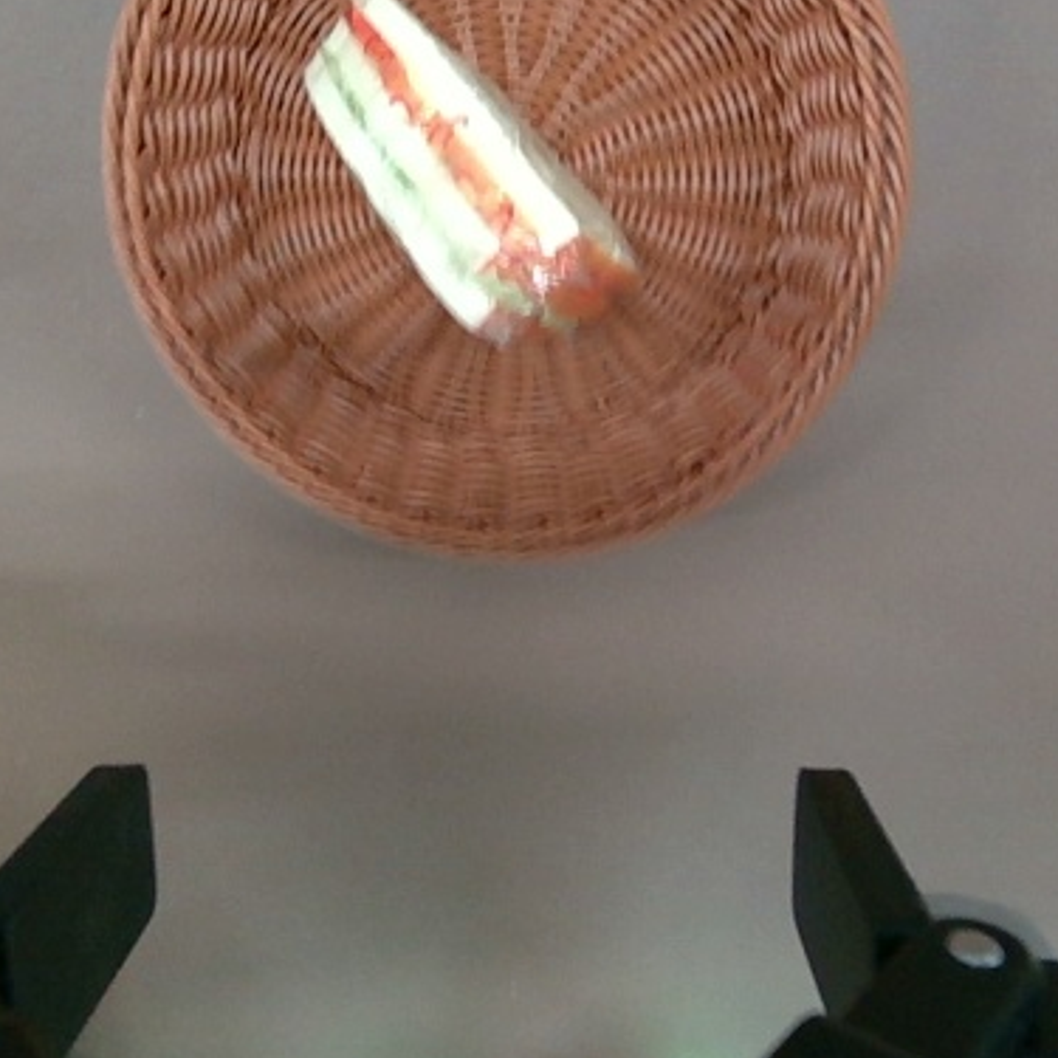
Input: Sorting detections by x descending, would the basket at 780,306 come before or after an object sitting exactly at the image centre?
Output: before
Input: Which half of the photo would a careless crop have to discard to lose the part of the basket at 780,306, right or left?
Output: right
